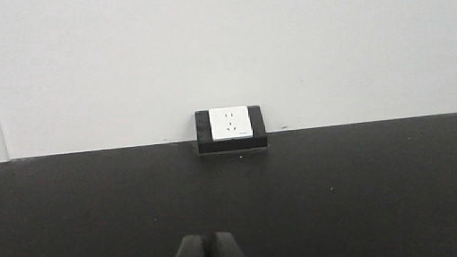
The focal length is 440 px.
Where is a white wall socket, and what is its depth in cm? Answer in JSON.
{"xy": [229, 121], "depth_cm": 93.8}
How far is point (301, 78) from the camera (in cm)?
97.0
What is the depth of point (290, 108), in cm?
99.5
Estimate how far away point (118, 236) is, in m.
0.642
